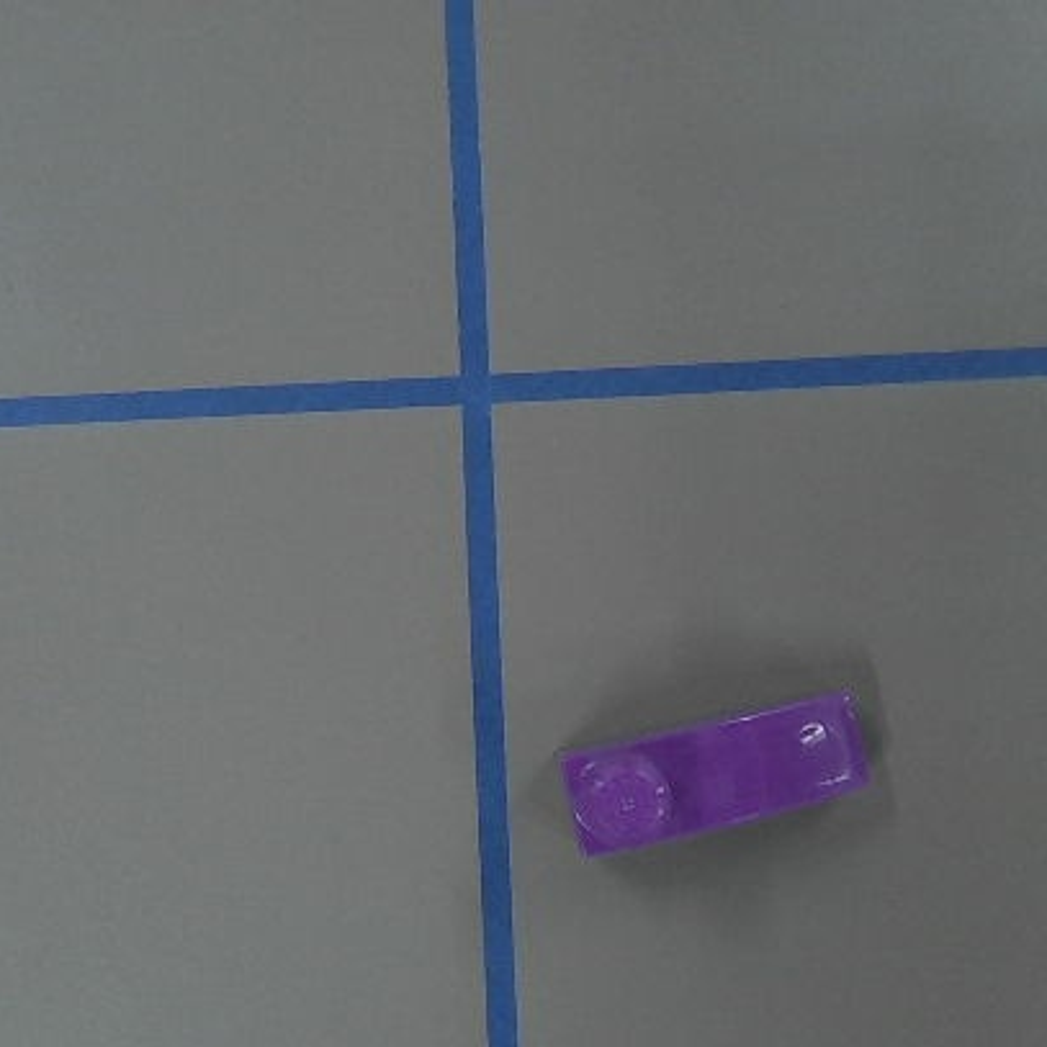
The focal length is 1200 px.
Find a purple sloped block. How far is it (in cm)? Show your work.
Location: (716, 775)
Endpoints: (706, 722), (730, 827)
Apparent size = sqrt((730 - 706)**2 + (827 - 722)**2) = 108 px
Actual size ~ 3.1 cm
Distance from the camera = focal length * actual size / apparent size = 1200 * 3.1 / 108 = 34.4 cm
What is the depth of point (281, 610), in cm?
39.5
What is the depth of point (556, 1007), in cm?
38.5
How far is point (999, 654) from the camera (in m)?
0.387
